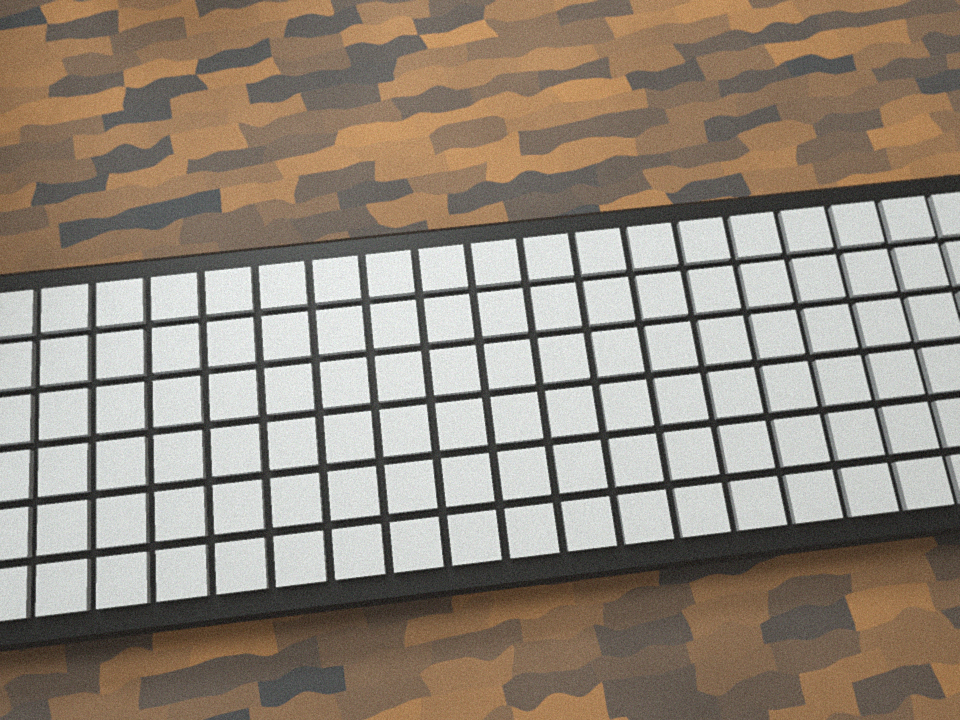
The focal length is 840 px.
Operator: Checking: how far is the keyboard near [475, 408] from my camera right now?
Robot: ~28.7 cm
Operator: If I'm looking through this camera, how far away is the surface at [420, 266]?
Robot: ~30.1 cm
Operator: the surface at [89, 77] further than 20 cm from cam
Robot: Yep
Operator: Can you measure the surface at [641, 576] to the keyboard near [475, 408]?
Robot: ~8.1 cm
